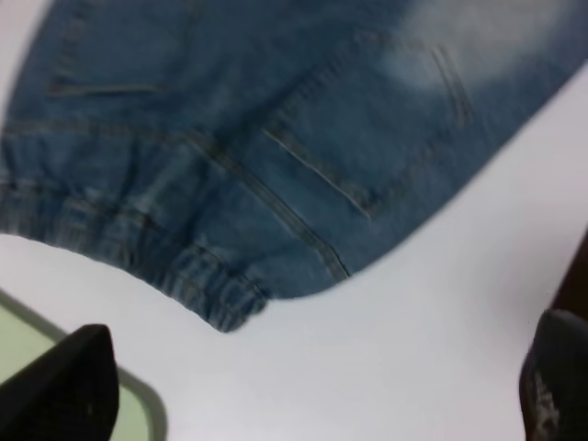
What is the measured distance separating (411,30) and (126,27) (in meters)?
0.242

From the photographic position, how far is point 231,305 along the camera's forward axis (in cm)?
39.4

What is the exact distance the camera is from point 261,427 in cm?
36.3

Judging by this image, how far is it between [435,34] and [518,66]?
6.6 cm

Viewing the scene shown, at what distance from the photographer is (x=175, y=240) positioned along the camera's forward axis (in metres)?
0.417

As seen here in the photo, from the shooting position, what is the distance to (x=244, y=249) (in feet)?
1.333

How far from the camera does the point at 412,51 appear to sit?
0.429 meters

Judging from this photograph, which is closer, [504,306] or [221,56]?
[504,306]

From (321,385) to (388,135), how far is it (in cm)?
18.4

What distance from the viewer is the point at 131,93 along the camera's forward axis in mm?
467

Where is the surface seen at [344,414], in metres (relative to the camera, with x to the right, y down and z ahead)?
(0.031, 0.123, 0.355)

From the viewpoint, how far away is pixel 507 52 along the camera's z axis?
412 millimetres

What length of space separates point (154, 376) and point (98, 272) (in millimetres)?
93

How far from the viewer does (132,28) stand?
48.5cm

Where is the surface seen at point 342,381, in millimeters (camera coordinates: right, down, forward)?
(30, 105, 362)

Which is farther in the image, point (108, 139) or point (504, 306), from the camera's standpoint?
point (108, 139)

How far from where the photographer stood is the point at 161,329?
40.0 cm

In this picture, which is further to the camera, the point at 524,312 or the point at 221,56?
the point at 221,56

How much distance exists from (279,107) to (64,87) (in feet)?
0.637

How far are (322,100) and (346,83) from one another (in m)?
0.023

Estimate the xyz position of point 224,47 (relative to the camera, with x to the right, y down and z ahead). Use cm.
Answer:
(-5.9, -14.1, 46.1)
